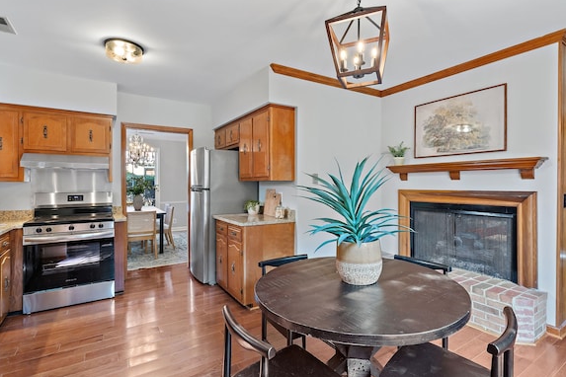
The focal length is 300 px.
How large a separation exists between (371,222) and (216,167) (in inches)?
109

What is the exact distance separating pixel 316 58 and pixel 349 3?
93cm

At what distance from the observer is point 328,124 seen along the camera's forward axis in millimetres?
3685

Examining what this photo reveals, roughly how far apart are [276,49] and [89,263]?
3084mm

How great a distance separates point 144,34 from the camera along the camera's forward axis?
267cm

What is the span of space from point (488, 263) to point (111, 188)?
463 cm

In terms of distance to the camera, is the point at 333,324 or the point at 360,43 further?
the point at 360,43

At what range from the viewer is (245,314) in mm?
3100

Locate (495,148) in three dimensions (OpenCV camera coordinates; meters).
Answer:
(2.15, -0.40, 2.99)

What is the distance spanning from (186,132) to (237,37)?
246 centimetres

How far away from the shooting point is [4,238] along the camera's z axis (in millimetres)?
2926

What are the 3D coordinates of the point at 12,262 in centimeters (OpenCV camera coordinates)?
(-270, 74, 309)

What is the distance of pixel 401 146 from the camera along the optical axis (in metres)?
3.93

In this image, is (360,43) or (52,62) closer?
(360,43)

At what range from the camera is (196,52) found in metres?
3.03

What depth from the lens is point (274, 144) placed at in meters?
3.37

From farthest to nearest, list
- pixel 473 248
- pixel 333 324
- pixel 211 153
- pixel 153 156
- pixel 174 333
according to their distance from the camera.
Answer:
pixel 153 156 > pixel 211 153 > pixel 473 248 > pixel 174 333 > pixel 333 324

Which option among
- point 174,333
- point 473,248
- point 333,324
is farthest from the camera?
point 473,248

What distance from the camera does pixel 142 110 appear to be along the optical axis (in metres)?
4.46

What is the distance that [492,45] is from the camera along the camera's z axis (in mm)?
2803

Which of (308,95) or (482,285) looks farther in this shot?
(308,95)

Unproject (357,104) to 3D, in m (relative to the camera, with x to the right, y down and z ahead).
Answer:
(0.99, -1.12, 3.99)

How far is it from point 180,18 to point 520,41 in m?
2.99
